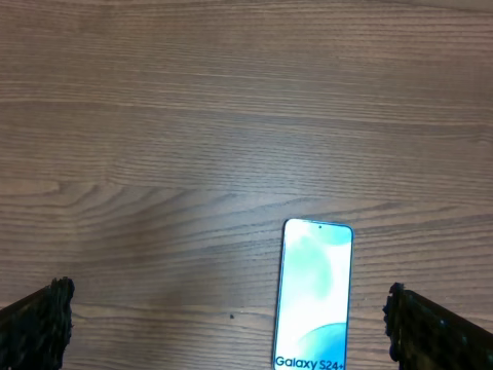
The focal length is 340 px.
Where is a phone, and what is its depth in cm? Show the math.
Location: (317, 242)
Edges: (279, 293), (348, 298)
Size in pixels = sqrt((348 - 279)^2 + (298 - 293)^2) = 69 px
Real size: about 7.4 cm
Depth = focal length * real size / size in pixels = 340 * 7.4 / 69 = 36.5 cm
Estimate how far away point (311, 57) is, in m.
0.40
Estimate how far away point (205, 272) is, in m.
0.35
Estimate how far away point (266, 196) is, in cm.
36.5
